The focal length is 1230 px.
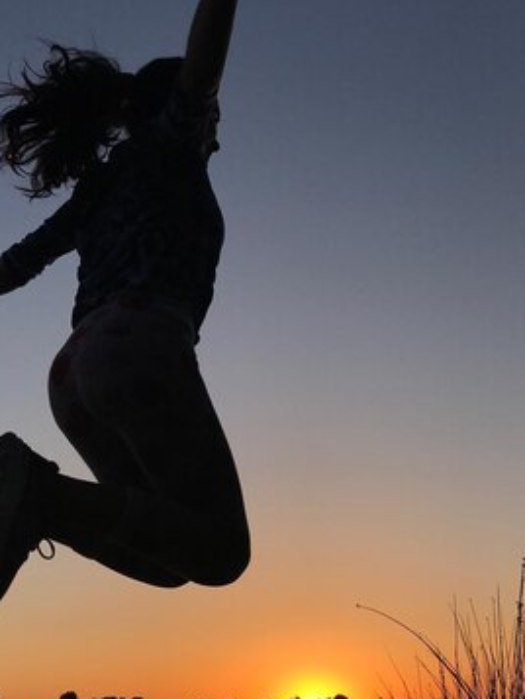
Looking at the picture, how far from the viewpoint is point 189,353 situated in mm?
2723

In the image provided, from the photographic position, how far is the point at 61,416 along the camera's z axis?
2.96 meters

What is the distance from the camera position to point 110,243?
2.90 m

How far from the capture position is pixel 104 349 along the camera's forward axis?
2680 mm

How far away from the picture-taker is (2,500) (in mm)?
2632

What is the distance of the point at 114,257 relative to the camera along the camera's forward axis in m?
2.86

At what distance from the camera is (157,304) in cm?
274

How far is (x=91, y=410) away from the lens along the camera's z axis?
2756mm

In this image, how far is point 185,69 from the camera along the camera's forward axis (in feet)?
9.07

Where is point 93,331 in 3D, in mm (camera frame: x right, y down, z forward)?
(-380, -39, 2743)

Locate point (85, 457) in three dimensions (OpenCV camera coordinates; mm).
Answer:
(-441, 268, 3034)
